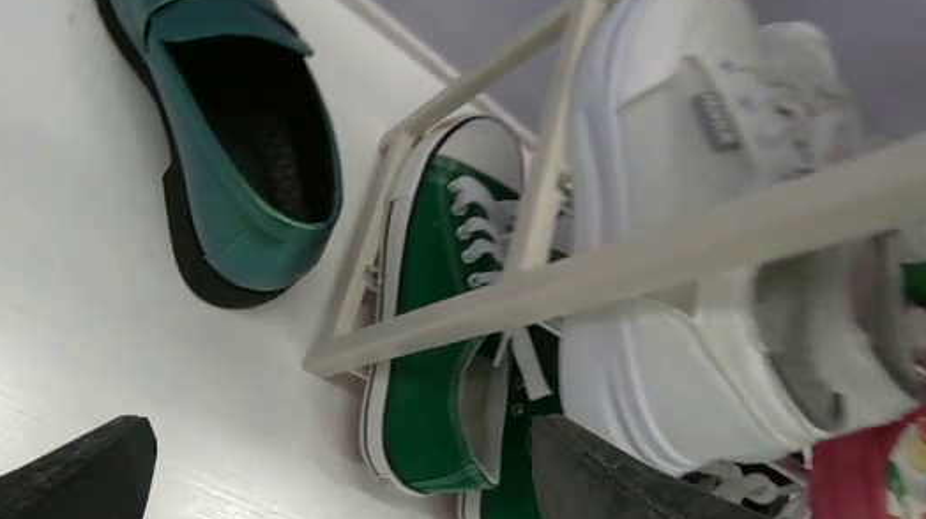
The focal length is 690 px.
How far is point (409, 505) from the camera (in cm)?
45.9
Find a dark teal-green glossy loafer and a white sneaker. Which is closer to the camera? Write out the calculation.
Dark teal-green glossy loafer: pixel (274, 179), depth ≈ 37.3 cm
White sneaker: pixel (683, 376), depth ≈ 23.3 cm
Depths: 23.3 < 37.3
Closer: white sneaker
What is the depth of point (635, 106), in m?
0.28
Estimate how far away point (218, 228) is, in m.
0.35
